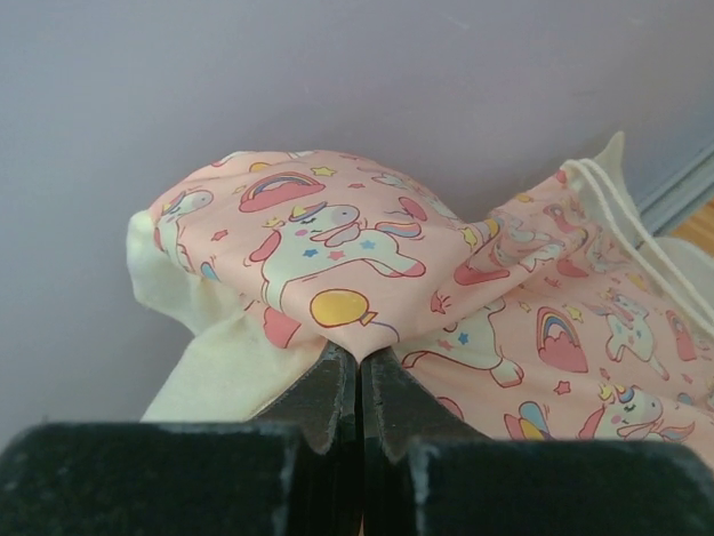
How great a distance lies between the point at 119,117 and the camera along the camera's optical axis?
0.240 meters

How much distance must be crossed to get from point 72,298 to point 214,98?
14.3 centimetres

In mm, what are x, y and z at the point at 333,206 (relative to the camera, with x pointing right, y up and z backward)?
(-8, 22, -176)

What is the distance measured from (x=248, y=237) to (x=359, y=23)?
16.6cm

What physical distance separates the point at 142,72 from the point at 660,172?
52.6 centimetres

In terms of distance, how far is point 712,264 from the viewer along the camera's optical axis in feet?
1.464

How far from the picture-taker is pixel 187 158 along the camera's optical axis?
10.64 inches

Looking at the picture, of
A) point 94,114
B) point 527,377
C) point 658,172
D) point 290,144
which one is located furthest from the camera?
point 658,172

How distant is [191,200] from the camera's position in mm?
197

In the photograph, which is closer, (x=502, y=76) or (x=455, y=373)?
(x=455, y=373)

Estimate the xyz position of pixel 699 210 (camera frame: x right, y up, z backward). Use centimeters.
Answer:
(35.3, 5.9, -49.9)

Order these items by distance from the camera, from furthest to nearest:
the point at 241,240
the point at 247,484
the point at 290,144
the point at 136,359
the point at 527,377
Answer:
1. the point at 136,359
2. the point at 290,144
3. the point at 527,377
4. the point at 241,240
5. the point at 247,484

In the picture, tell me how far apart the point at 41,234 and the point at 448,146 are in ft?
0.859

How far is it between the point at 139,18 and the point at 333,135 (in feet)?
0.400

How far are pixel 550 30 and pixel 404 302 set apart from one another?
0.295m

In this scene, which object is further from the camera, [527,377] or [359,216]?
[527,377]

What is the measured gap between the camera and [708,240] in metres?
0.481

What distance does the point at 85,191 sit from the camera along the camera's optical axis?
25.4cm

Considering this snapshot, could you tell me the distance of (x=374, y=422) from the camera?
0.077 meters

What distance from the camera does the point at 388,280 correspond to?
138 mm

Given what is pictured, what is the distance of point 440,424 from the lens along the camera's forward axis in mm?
76

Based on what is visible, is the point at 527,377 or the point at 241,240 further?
the point at 527,377

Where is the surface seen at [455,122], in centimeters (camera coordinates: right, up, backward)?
(6.9, 10.2, -34.8)
